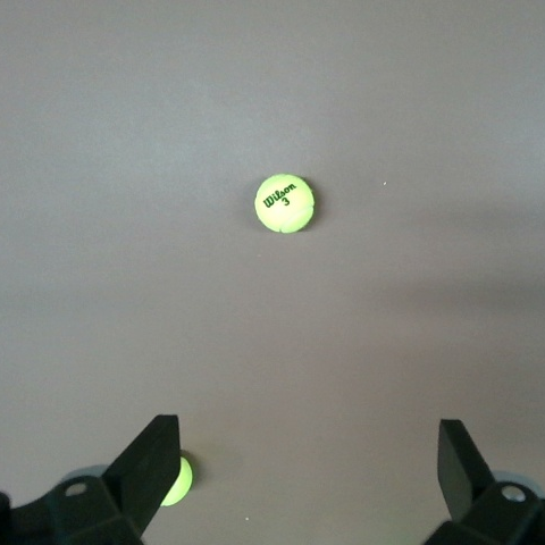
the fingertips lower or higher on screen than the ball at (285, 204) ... lower
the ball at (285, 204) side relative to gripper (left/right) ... left
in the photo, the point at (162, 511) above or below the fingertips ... below
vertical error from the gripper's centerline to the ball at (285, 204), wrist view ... 11.4 cm up
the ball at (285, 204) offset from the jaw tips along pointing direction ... 34.4 cm
